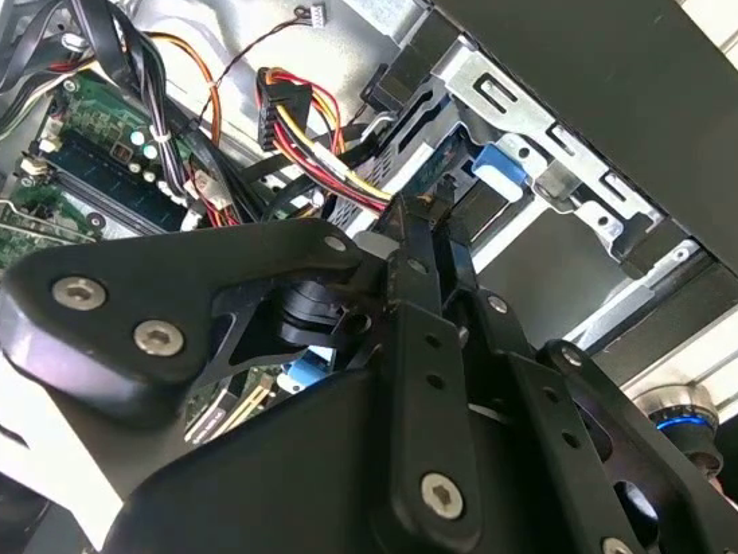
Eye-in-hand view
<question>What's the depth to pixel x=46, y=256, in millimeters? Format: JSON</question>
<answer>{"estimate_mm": 73}</answer>
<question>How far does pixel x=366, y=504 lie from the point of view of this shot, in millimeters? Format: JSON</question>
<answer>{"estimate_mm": 65}</answer>
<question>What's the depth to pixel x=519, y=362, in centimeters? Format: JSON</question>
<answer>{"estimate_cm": 9.9}</answer>
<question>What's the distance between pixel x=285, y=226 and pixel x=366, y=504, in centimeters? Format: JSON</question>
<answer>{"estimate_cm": 6.0}</answer>
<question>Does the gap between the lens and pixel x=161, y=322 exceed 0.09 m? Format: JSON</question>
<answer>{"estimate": false}</answer>
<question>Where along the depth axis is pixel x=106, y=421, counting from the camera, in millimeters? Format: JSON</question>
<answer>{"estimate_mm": 67}</answer>
